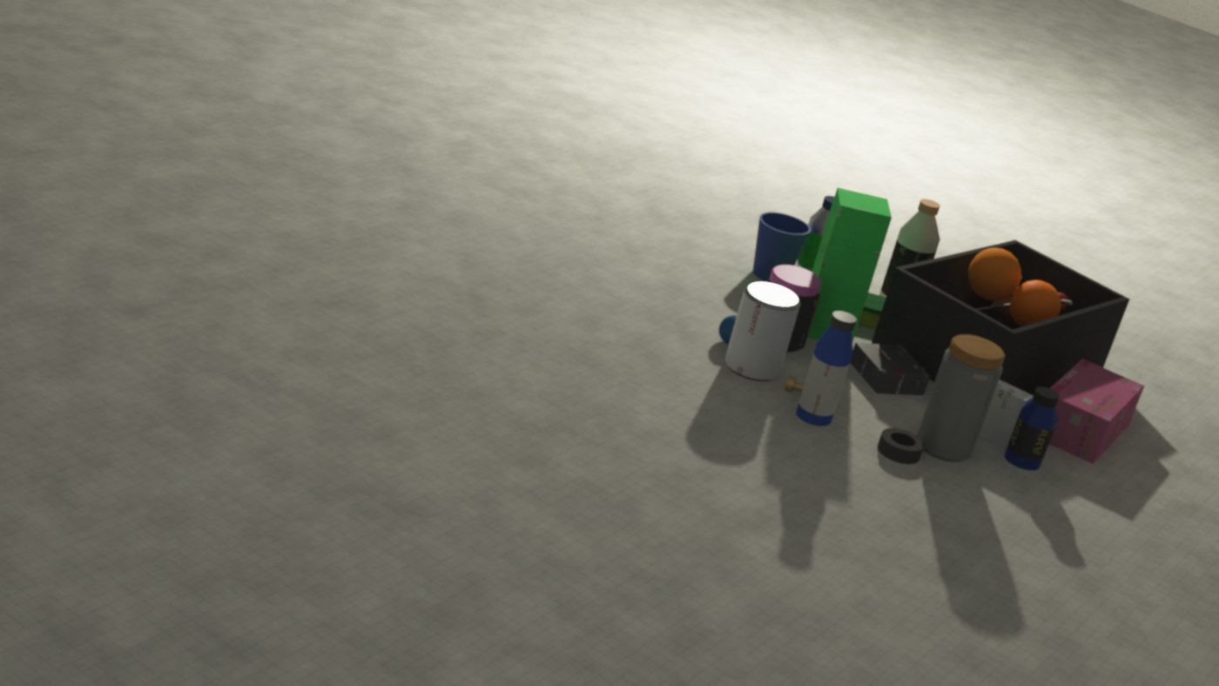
Between point (1074, 260) and the box at (849, 255), the object deeper in the scene is point (1074, 260).
The camera is separated from the bottle at (827, 371) by 2.2 m.
The cup at (777, 242) lies at roughly 2.5 m from the camera.
In this image, the depth of point (118, 551) is roughly 1.7 m.
From the lens, point (1086, 615) is about 1.9 m away.
